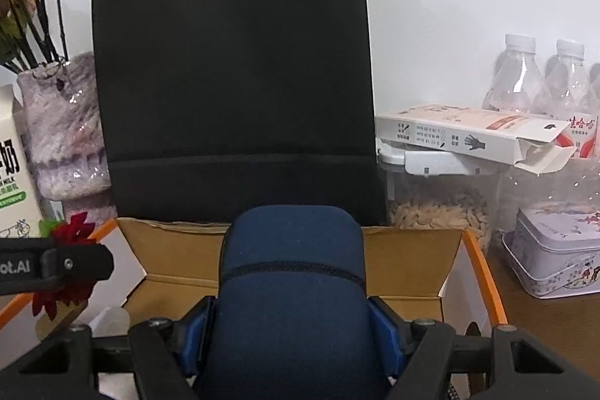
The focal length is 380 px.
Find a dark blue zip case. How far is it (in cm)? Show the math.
Position in the image: (291, 280)
Edges: (216, 306), (368, 306)
Size in the image = 368 - 216 = 152 px
Actual size: about 5.2 cm
Distance = focal length * actual size / size in the image = 380 * 5.2 / 152 = 13.0 cm
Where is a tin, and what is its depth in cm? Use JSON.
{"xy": [565, 254], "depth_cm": 26.0}
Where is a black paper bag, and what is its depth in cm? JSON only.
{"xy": [235, 62], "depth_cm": 27.5}
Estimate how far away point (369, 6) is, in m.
0.334
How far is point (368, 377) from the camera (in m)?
0.100
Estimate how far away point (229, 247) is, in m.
0.157
